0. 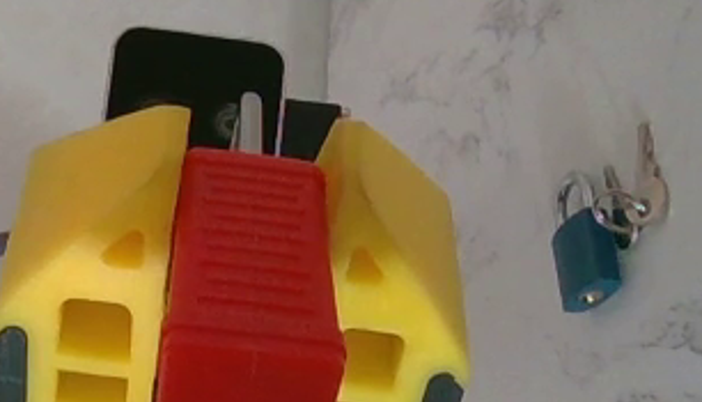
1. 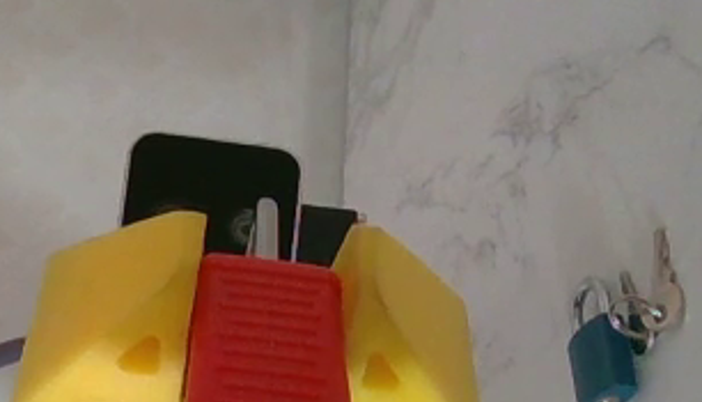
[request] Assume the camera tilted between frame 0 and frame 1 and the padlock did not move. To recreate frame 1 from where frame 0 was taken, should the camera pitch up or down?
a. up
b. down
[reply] a.
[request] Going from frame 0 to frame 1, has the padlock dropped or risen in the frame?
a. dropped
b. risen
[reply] a.
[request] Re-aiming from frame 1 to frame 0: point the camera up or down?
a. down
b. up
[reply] a.
